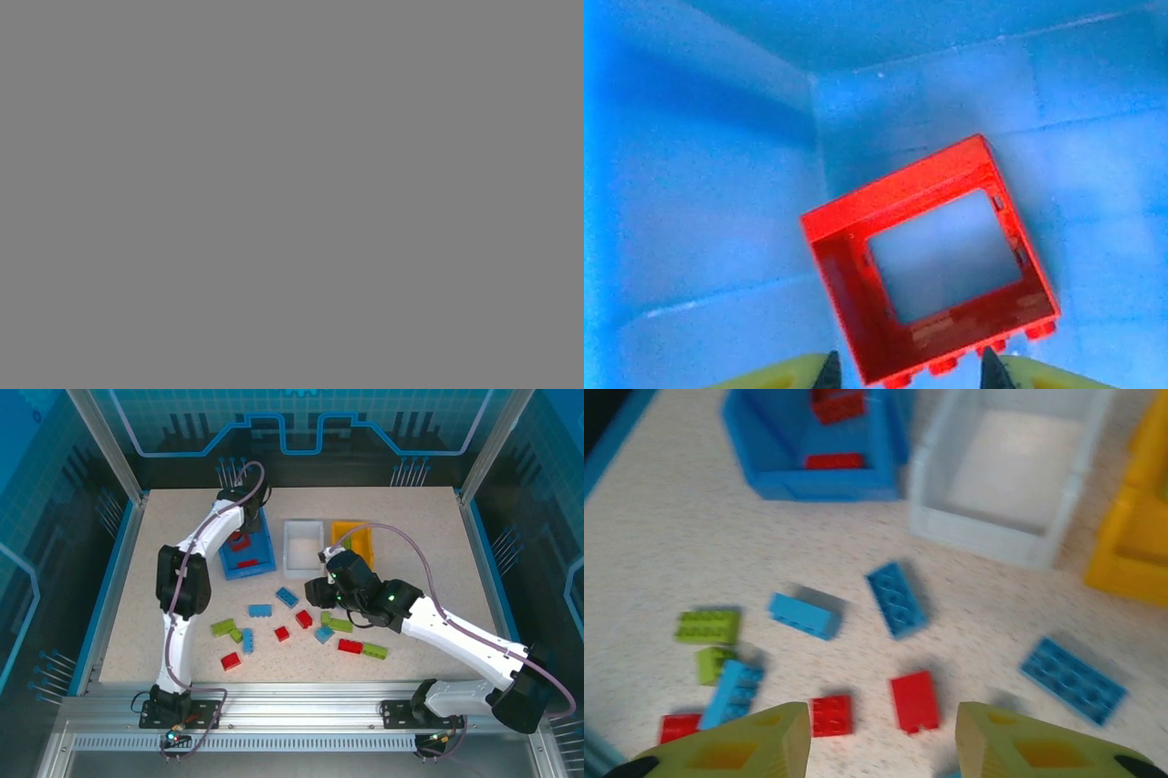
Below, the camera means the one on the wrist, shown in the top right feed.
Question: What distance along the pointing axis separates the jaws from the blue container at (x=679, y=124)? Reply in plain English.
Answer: 0.057 meters forward.

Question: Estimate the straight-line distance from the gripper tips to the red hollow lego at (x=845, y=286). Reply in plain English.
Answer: About 0.093 meters.

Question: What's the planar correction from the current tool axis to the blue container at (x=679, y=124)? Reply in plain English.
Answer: Needs 0.057 meters to the left and 0.024 meters up to point at the blue container at (x=679, y=124).

